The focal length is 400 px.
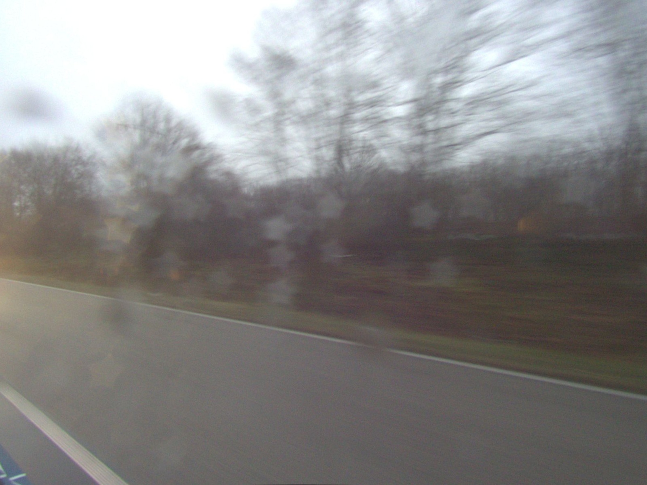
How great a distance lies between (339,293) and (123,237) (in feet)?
51.9

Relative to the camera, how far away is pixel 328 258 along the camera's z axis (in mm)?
12363

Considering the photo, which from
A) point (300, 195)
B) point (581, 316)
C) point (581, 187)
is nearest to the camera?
point (581, 316)

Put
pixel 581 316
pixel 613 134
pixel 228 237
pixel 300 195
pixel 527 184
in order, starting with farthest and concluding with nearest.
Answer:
1. pixel 228 237
2. pixel 300 195
3. pixel 613 134
4. pixel 527 184
5. pixel 581 316

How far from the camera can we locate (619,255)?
838cm

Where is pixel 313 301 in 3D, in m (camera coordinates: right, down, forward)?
(-0.25, 1.47, 10.35)

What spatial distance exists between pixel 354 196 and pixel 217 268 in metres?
5.78

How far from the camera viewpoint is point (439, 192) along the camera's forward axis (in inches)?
440

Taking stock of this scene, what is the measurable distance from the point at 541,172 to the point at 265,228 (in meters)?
9.00

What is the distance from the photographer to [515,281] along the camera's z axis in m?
8.71

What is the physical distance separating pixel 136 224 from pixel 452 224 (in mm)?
16825

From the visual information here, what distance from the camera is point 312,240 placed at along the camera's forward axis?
42.6ft

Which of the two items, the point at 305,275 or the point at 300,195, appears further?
the point at 300,195

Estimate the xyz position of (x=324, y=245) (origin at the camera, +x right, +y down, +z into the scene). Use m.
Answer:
(0.01, 0.08, 13.44)

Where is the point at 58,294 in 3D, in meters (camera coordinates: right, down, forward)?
(-8.56, 1.65, 12.61)

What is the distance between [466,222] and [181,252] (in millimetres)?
12741

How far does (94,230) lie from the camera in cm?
2298

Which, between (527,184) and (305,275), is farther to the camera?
(305,275)

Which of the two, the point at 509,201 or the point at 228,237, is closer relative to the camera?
the point at 509,201

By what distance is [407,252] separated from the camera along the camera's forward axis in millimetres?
10970

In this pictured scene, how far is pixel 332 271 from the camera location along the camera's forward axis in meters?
11.4

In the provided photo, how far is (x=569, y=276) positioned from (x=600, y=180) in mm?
2134

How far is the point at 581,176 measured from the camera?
8610 millimetres
